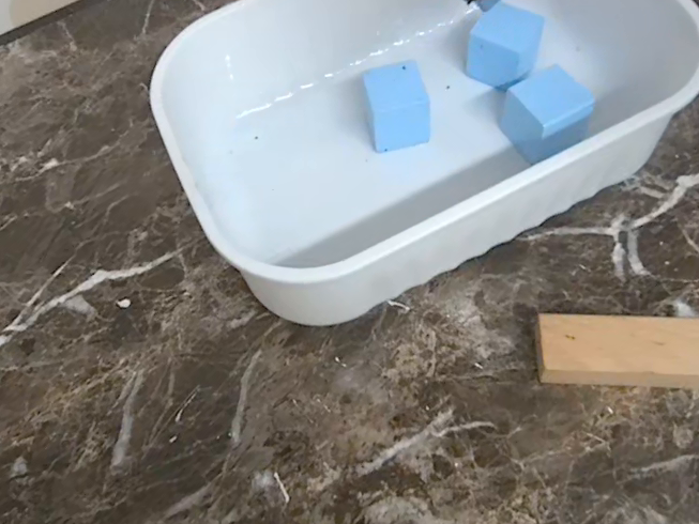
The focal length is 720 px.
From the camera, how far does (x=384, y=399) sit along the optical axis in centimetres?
32.2

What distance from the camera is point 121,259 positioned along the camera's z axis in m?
0.367

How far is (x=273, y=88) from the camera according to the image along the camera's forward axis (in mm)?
402

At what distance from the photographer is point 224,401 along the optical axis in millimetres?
326

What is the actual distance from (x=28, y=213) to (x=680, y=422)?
33.3 cm

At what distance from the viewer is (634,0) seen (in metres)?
0.354

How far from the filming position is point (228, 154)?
39.1 cm

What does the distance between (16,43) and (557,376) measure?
385 mm

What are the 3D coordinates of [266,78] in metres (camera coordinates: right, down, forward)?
(-0.048, -0.098, 0.397)

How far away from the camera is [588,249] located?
351 mm

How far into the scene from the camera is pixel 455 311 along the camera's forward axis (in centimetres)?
34.0

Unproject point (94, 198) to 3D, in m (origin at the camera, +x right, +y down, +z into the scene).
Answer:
(-0.142, -0.034, 0.388)

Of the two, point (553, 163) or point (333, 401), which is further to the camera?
point (333, 401)

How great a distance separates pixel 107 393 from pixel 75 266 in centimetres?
7.2

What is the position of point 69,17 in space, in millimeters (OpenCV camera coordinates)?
(-191, -156, 466)

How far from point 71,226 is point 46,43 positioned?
14.7 centimetres

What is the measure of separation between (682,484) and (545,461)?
51mm

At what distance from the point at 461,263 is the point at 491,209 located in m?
0.042

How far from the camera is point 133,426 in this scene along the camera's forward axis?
324mm
